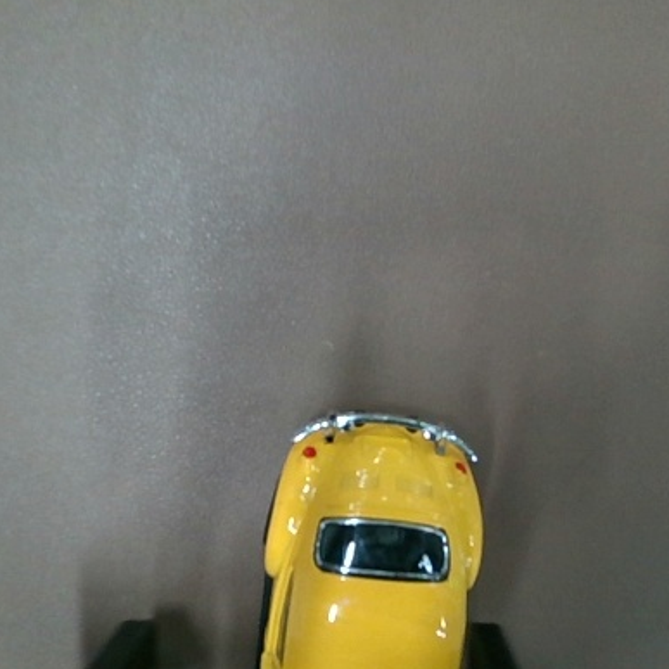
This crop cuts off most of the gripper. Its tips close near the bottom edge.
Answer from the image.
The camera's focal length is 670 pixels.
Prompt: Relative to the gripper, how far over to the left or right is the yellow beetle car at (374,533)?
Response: Right: 14 mm

